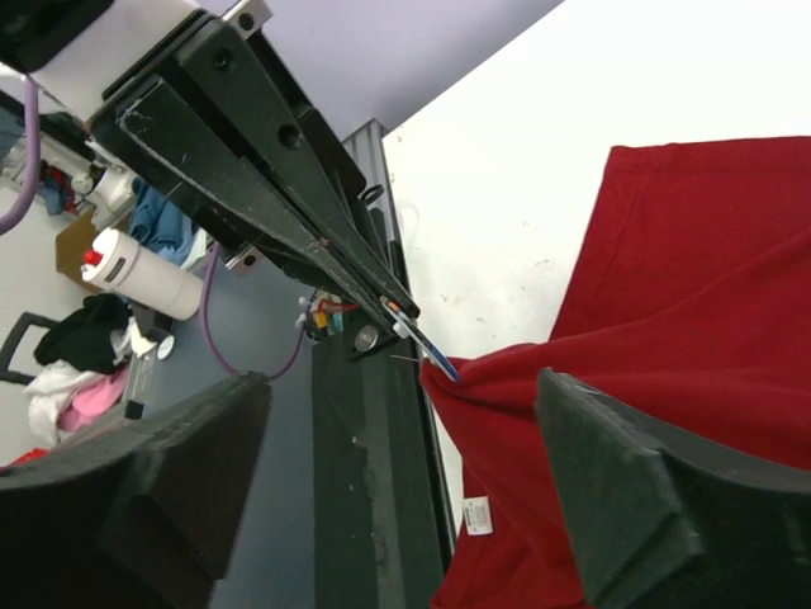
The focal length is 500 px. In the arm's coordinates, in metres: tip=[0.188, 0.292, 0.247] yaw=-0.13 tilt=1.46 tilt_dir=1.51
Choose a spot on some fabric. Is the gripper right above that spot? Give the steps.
Fabric: pixel (686, 316)
Spot straight below the gripper: (616, 501)
Gap right in the picture ≈ 0.073 m
Gap up in the picture ≈ 0.113 m
Picture right, in the arm's axes = (cos(yaw), sin(yaw)) = (cos(-0.13), sin(-0.13)) = (0.992, -0.130)
Picture up, in the arm's axes = (-sin(yaw), cos(yaw)) = (0.130, 0.992)
Move = gap right * picture right + gap up * picture up = 0.073 * (0.992, -0.130) + 0.113 * (0.130, 0.992) = (0.087, 0.103) m
Target = tip + move = (0.188, 0.292) + (0.087, 0.103) = (0.275, 0.395) m
Distance to move = sqrt(0.087^2 + 0.103^2) = 0.135 m
Lined up (within 0.02 m)? 0.135 >= 0.02, so no
